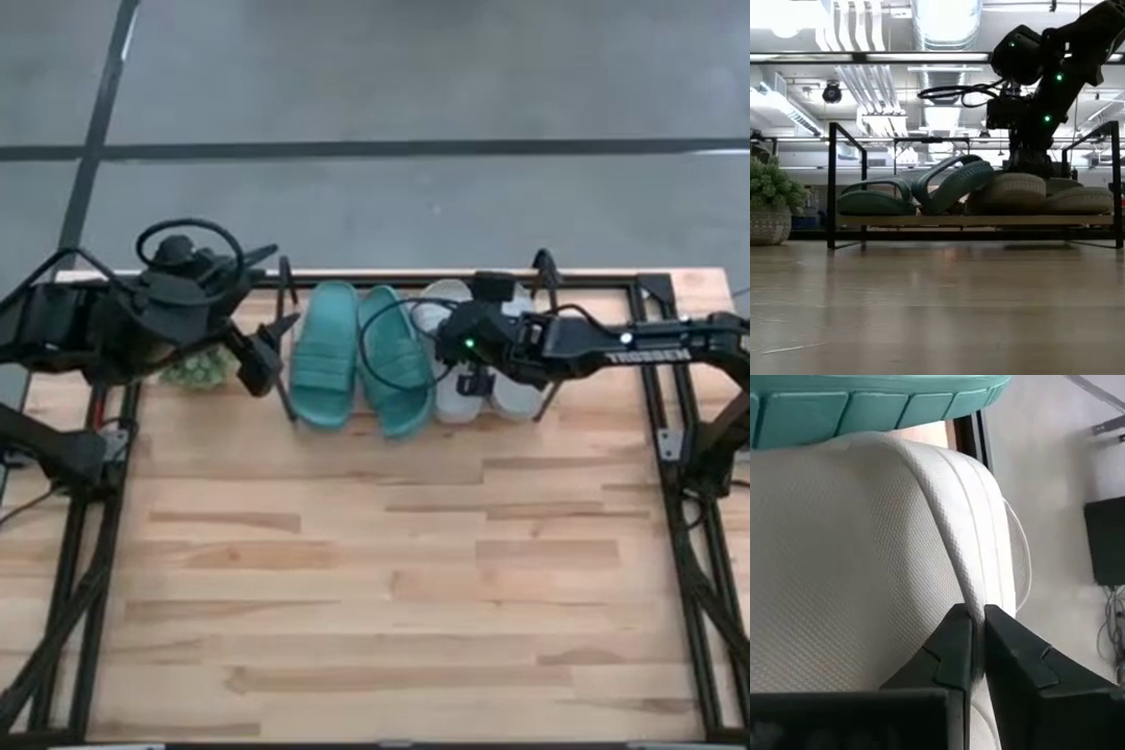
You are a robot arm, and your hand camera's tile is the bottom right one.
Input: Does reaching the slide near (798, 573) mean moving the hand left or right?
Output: left
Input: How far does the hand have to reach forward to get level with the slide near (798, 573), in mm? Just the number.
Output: 13
